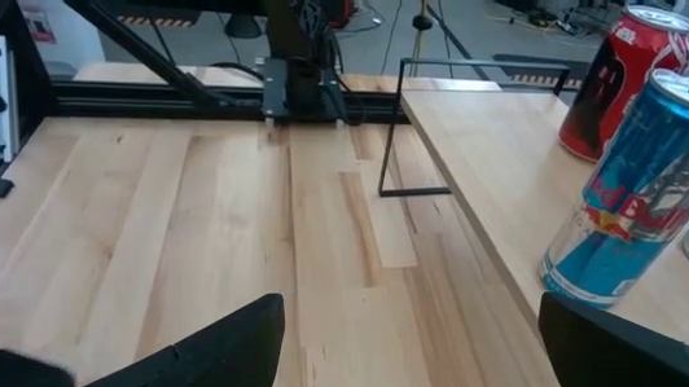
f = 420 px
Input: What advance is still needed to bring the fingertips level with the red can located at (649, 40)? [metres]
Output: 0.257
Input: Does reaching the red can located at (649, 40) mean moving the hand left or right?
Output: right
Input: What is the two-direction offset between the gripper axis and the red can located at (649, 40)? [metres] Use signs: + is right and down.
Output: (0.198, -0.083)
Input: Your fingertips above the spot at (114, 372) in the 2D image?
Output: yes
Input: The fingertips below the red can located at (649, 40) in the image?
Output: yes
